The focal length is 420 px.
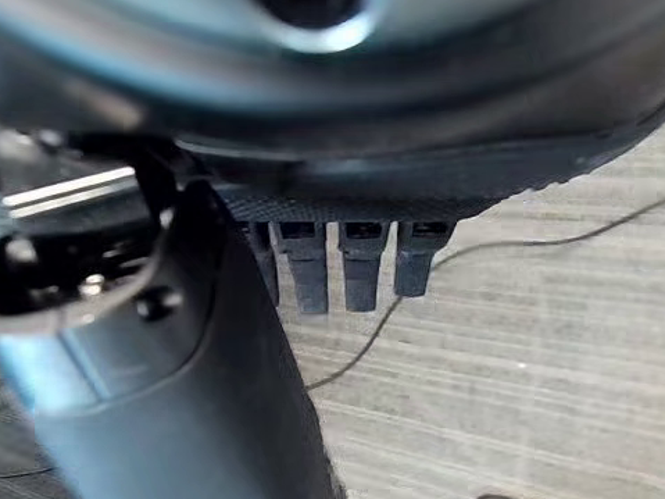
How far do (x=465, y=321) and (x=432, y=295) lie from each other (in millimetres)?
67

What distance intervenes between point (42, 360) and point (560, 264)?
0.661m

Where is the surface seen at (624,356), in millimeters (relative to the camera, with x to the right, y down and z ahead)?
(385, 141, 534)

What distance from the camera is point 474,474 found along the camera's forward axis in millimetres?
563

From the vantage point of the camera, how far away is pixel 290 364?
0.231ft

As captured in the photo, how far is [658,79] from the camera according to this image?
0.055 metres

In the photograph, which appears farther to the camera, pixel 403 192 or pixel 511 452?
pixel 511 452

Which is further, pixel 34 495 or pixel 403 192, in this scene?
pixel 34 495

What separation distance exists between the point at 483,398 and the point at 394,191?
0.600 meters

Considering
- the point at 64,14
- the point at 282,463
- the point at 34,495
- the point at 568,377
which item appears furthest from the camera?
the point at 34,495

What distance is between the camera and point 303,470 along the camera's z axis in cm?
6.6

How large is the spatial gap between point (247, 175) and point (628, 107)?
0.054 meters

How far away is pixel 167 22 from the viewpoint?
4.3 cm

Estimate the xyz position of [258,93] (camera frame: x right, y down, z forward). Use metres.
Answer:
(-0.008, -0.017, 0.048)

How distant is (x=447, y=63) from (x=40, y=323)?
52 millimetres

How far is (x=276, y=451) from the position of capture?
0.199 ft

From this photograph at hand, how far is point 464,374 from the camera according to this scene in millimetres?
607

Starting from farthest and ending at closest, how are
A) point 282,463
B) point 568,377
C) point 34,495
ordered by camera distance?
point 34,495, point 568,377, point 282,463

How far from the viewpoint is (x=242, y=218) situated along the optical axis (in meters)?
0.081

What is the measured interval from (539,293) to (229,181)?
2.046ft

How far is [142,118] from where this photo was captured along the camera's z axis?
49 mm

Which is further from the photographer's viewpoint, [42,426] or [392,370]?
[392,370]

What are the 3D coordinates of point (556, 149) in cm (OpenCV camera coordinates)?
(3.2, -1.4, 6.1)
